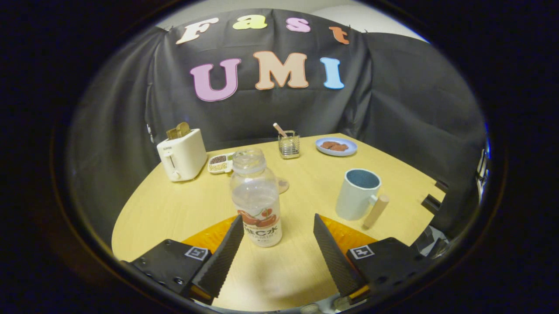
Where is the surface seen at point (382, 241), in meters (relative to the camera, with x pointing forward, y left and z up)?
(0.065, -0.069, -0.063)

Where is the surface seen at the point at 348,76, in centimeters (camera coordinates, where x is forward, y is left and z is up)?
(76.9, -47.5, 71.0)

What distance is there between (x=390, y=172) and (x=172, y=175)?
0.758 m

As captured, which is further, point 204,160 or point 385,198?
point 204,160

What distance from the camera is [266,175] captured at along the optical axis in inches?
6.25

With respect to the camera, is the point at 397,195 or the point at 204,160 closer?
the point at 397,195

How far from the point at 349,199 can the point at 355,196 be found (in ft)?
0.052

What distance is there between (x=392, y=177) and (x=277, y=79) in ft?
2.603

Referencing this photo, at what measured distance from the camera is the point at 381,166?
44.3 cm

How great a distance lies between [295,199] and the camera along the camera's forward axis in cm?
32.8

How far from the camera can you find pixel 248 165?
14.7cm

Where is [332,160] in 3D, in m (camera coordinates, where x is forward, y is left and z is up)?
(0.523, -0.188, 0.011)

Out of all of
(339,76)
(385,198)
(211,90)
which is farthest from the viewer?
(339,76)

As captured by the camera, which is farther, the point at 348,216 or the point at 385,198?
the point at 348,216

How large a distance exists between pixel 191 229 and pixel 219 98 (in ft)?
2.420

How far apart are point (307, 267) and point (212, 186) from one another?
1.162ft

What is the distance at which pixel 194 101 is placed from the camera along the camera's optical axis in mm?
628

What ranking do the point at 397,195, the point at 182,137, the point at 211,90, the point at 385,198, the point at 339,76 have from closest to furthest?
1. the point at 385,198
2. the point at 397,195
3. the point at 182,137
4. the point at 211,90
5. the point at 339,76

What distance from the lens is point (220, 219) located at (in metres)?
0.274

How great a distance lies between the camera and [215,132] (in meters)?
0.754

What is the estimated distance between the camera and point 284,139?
0.516 metres

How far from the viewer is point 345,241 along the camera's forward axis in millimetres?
85

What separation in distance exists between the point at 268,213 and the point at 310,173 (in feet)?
0.992
